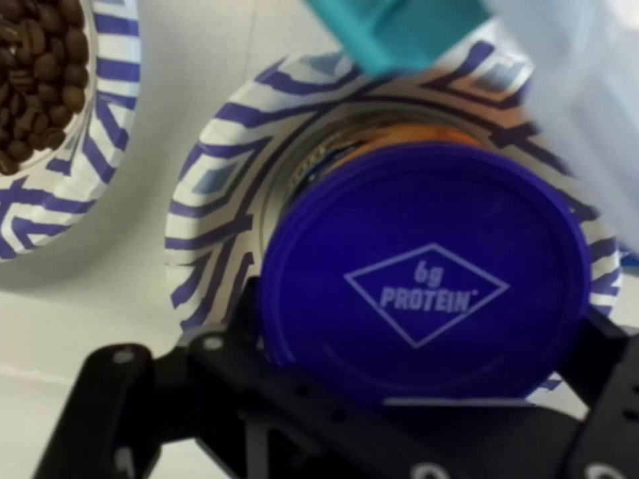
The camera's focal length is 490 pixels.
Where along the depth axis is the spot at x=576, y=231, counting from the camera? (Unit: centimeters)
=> Approximately 12.2 centimeters.
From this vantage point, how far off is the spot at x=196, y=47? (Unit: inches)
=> Approximately 6.6 inches.
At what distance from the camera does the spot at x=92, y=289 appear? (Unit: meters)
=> Approximately 0.200 meters.
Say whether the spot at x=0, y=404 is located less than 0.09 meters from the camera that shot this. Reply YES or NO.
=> NO.
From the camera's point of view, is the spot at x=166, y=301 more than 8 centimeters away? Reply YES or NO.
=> YES.
